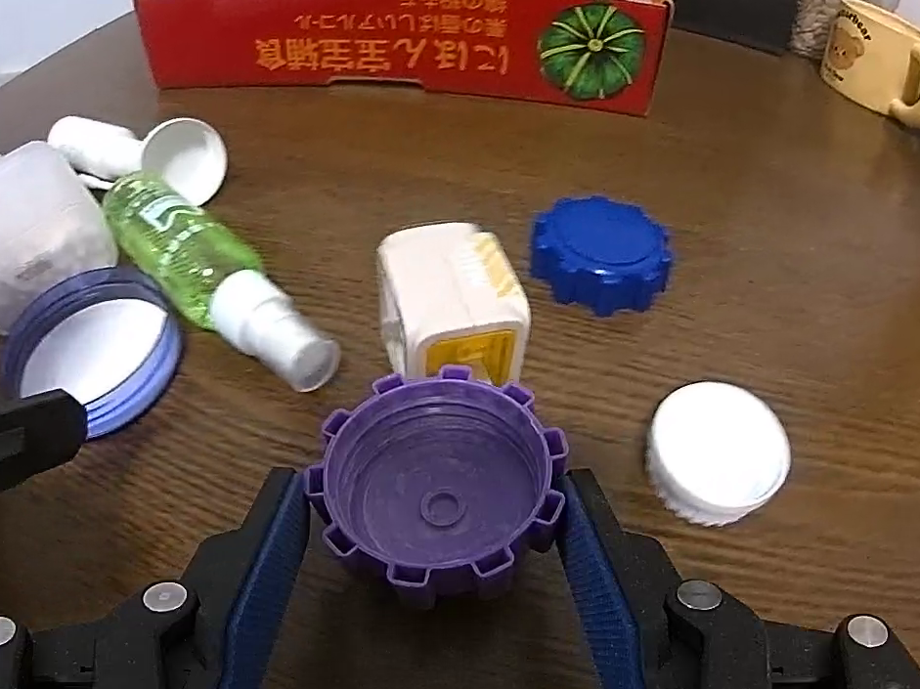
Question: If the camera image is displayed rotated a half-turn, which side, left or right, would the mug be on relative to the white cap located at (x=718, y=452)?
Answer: Left.

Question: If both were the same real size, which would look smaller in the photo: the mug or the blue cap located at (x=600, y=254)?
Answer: The mug.

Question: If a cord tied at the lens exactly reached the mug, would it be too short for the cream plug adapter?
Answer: No.

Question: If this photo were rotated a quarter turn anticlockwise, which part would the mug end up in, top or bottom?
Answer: Top.

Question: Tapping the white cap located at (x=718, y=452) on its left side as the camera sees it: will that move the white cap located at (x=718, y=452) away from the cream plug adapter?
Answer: Yes.

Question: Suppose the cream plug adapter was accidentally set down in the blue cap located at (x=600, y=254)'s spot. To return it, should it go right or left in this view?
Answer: Left.

